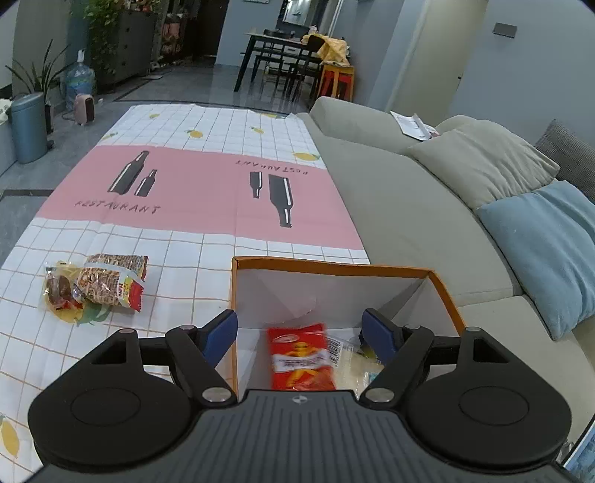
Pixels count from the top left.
what depth is pixel 288,55 at
Tell me briefly. Answer: 275.6 cm from the camera.
Could you figure out which of pixel 101,311 and pixel 129,337 is farther away? Tell me briefly. Answer: Pixel 101,311 sits farther back.
How big is the depth gap between pixel 206,58 and pixel 298,176? Tell me briefly. Answer: About 351.5 cm further away.
Tell me if pixel 443,172 is nearer to the camera than 100 cm. Write 1 for yes and 0 for no. Answer: 1
What depth does the camera see pixel 347,356 at? Tell me briefly. Answer: Looks like 26.4 cm.
Q: distance between pixel 298,176 and pixel 443,172? Tell me briefly. Answer: About 52.7 cm, straight-line.
What's the spatial distance between pixel 101,311 and pixel 129,337? Tell me briefly. Answer: Best guess: 24.2 cm.
How far is pixel 347,356 from pixel 288,55? Tell me briefly. Answer: The distance is about 348.6 cm.
